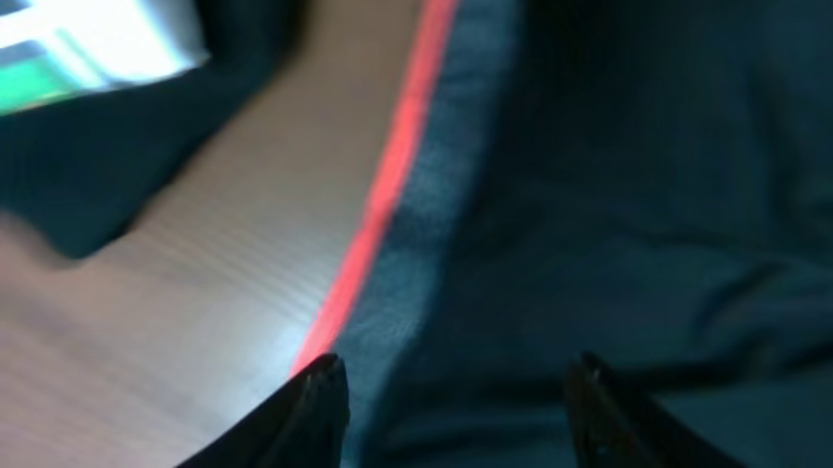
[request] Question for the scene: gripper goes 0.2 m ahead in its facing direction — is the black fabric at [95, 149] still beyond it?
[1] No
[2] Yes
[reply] [1]
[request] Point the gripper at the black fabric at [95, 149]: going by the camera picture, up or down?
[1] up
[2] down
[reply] [1]
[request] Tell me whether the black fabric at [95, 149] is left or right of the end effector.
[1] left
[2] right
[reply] [1]
